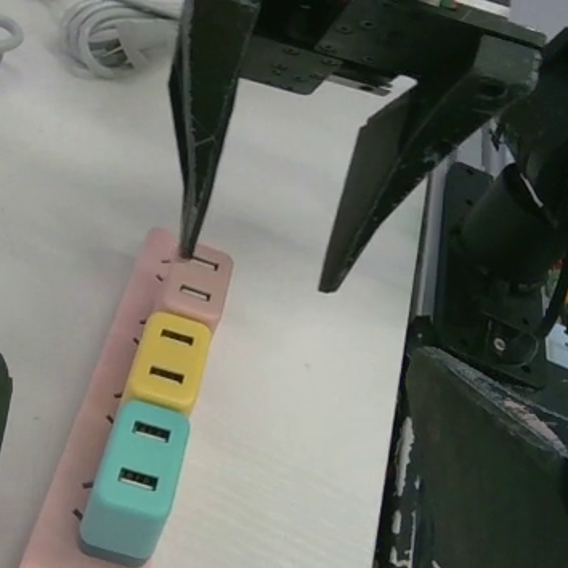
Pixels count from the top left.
Bucketing x into two bins where bin 0 is the right half, which does the teal plug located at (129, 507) fall in, column 0 or column 1?
=> Column 1
Sweeping your eyes across from the left edge, would the teal plug be seen before or after the midpoint?
=> Before
